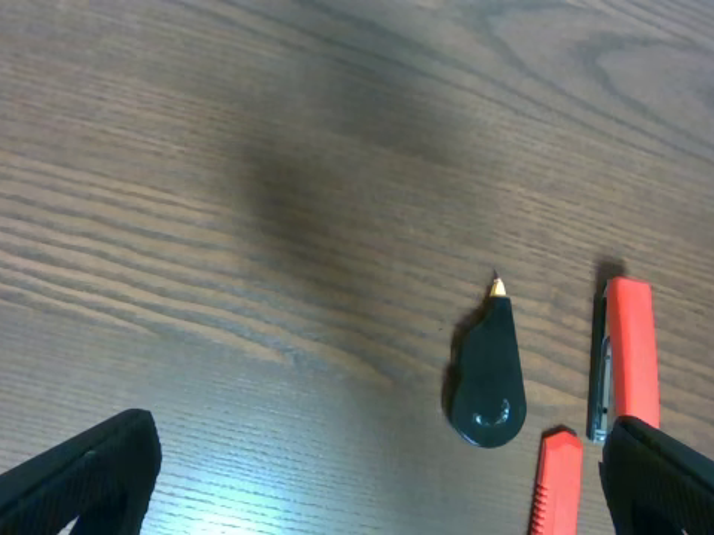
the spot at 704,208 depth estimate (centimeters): 33.2
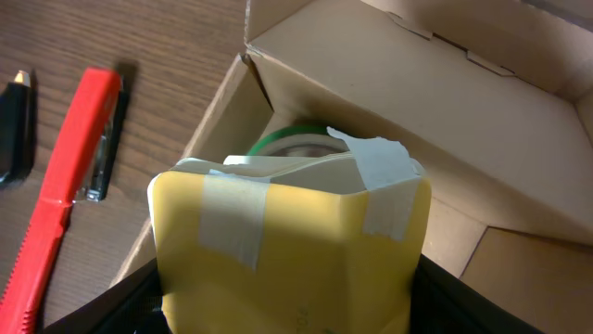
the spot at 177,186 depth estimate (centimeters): 7.6
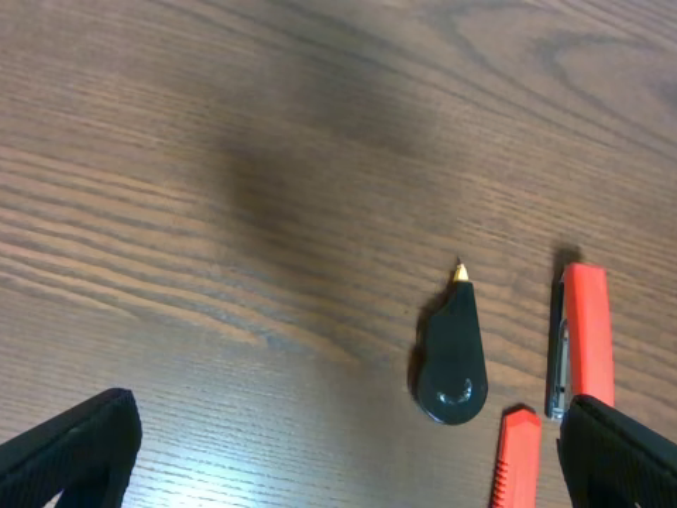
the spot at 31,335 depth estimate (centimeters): 26.4
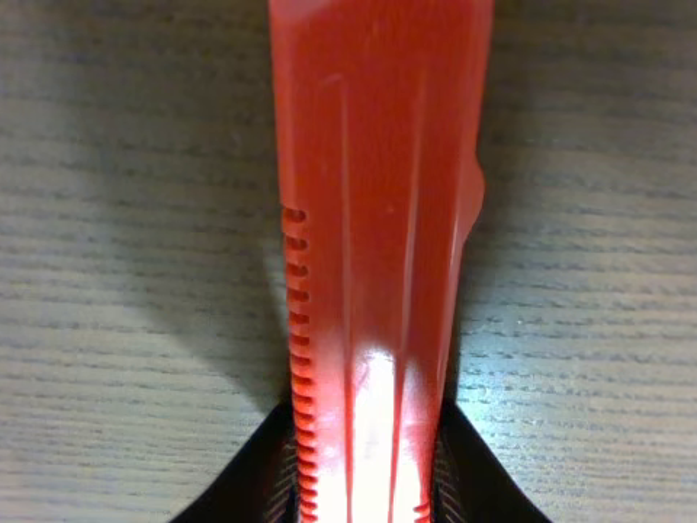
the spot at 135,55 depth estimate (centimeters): 5.9
